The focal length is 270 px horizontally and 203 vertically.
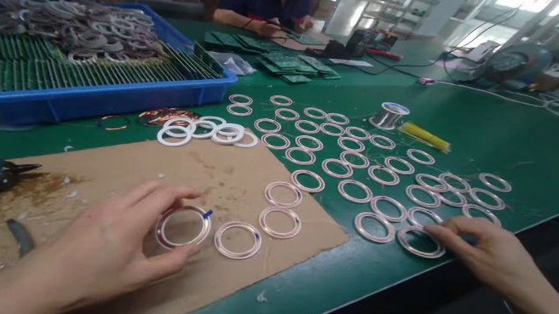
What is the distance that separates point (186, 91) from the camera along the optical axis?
1.461ft

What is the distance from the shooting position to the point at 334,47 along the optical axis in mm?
957

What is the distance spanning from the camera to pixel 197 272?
25.6 cm

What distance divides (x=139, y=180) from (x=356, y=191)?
30.1cm

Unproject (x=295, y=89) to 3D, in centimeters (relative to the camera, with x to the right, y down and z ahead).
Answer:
(3.7, -22.8, 66.3)

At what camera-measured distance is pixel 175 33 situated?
0.59m

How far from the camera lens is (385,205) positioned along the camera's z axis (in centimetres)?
40.8

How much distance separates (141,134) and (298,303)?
0.35 metres

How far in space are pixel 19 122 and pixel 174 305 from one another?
378mm

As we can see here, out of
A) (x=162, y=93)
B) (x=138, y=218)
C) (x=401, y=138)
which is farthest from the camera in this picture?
(x=401, y=138)

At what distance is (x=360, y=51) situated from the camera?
106.0 centimetres

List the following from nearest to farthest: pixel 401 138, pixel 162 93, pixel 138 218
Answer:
1. pixel 138 218
2. pixel 162 93
3. pixel 401 138

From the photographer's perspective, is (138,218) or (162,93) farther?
(162,93)

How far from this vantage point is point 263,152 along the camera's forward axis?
42.6 cm

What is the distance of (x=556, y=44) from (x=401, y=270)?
1.92 m

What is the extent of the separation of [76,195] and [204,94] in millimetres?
302

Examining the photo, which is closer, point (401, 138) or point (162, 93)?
point (162, 93)

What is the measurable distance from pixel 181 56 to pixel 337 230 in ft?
1.60

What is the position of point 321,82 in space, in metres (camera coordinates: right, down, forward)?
(0.115, -0.279, 0.743)

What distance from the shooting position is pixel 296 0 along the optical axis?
1.15m

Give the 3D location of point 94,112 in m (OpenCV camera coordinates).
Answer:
(-0.292, -0.093, 0.382)

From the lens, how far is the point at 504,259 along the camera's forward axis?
0.31 m
